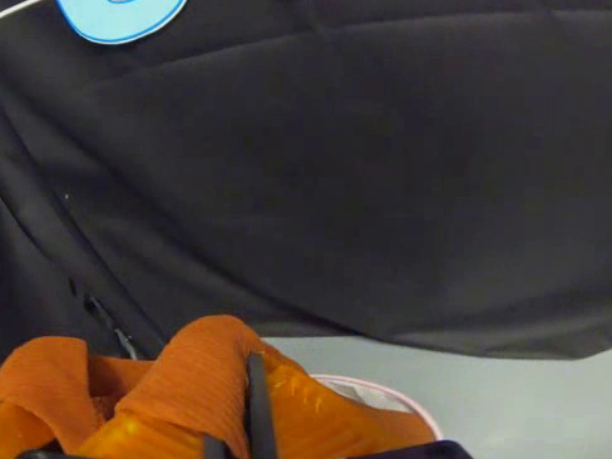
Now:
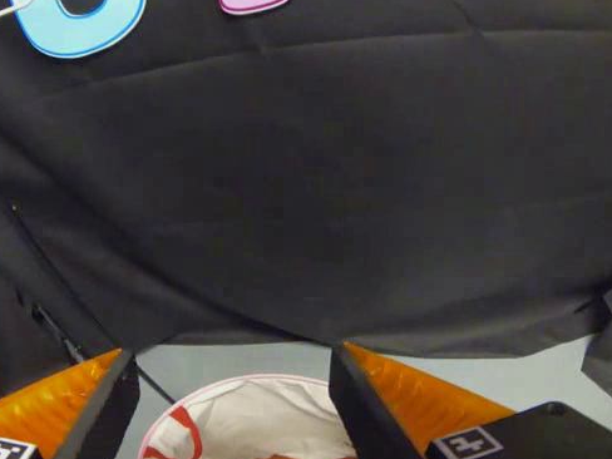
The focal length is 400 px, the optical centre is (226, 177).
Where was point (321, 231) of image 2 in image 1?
[383, 223]
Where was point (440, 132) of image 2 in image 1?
[509, 119]
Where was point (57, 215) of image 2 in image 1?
[109, 204]
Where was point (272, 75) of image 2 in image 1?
[331, 57]
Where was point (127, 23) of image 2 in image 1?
[173, 6]
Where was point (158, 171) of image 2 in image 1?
[213, 159]
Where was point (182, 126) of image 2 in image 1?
[237, 112]
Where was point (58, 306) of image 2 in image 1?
[109, 296]
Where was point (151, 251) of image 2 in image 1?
[205, 241]
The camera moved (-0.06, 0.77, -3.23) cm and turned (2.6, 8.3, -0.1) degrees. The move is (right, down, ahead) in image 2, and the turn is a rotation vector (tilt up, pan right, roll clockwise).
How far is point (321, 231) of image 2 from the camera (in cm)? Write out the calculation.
In image 1: (383, 223)
Lens distortion: too large to triangulate
Depth by eye ≈ 63.6 cm
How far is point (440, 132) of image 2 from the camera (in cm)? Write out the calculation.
In image 1: (509, 119)
Lens distortion: too large to triangulate
Depth by eye ≈ 49.5 cm
